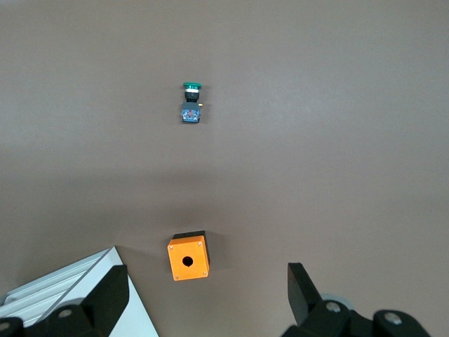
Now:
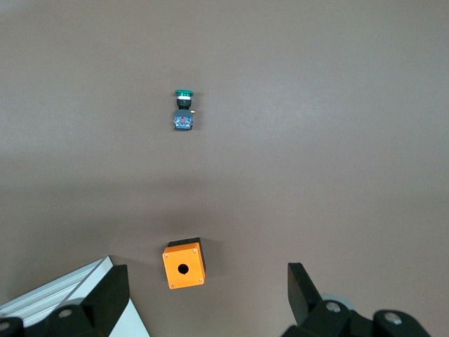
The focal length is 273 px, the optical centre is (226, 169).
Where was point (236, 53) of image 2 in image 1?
[245, 45]
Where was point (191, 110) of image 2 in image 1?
[198, 103]
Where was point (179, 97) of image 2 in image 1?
[187, 89]
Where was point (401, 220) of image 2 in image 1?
[409, 219]
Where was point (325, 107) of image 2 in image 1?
[334, 102]
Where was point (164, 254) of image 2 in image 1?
[169, 246]
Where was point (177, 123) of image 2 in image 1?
[185, 116]
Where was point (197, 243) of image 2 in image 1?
[202, 237]
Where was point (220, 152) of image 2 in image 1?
[227, 146]
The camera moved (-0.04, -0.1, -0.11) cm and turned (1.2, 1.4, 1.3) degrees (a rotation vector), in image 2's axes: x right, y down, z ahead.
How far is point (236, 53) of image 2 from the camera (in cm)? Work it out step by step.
Match in image 1: (245, 45)
Lens distortion: small
With the camera's turn undone = (245, 45) rotated by (-1.2, -1.4, -1.3) degrees = (235, 52)
Shift in x = 235 − 236 = -1 px, too small to triangulate
Estimated depth ≈ 55.9 cm
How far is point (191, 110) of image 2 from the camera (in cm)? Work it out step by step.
Match in image 1: (198, 103)
Lens distortion: small
With the camera's turn undone = (198, 103) rotated by (-1.2, -1.4, -1.3) degrees = (190, 110)
Shift in x = 190 − 191 = -1 px, too small to triangulate
Estimated depth ≈ 57.3 cm
